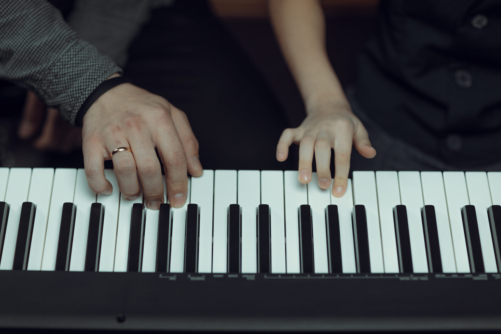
Input: What would the black wristband at (97, 95) measure tip to tip? I need it in centimeters.
Output: I'd say 6.9 cm.
Input: Quick check: how far is the black wristband at (97, 95) from the white piano key at (249, 217)? I need it in centimeters.
Output: About 21.0 cm apart.
